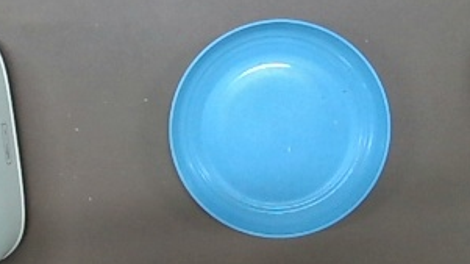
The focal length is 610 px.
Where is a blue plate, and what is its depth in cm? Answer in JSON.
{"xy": [280, 113], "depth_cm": 55.9}
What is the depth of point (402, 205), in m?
0.564
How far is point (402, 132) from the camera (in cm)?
55.9
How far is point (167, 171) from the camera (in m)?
0.577
